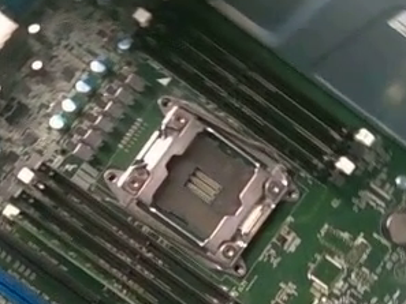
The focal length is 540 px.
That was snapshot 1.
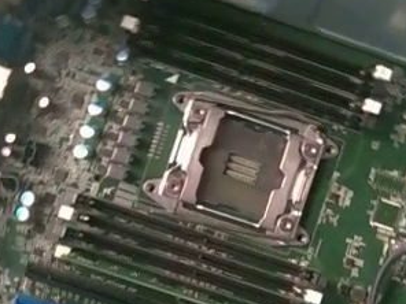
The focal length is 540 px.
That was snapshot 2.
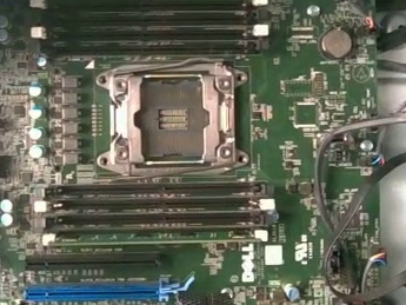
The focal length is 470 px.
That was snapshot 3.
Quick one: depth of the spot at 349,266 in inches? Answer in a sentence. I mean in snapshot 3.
The spot at 349,266 sits 12.6 inches from the camera.
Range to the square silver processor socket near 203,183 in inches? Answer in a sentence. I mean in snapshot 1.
The square silver processor socket near 203,183 is at a depth of 12.9 inches.
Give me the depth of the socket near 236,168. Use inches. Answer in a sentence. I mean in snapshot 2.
The socket near 236,168 sits 12.7 inches from the camera.
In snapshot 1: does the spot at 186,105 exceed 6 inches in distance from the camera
yes
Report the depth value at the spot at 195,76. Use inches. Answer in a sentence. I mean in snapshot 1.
Relative to the camera, the spot at 195,76 sits at a depth of 13.0 inches.
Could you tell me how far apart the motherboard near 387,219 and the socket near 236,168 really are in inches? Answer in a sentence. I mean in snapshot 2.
A straight line from the motherboard near 387,219 to the socket near 236,168 would be 3.8 inches long.
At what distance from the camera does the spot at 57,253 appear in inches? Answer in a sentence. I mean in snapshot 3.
The spot at 57,253 sits 12.4 inches from the camera.
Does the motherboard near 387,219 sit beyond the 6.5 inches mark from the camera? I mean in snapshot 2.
yes
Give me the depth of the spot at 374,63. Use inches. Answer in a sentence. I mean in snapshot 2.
The depth of the spot at 374,63 is 12.8 inches.
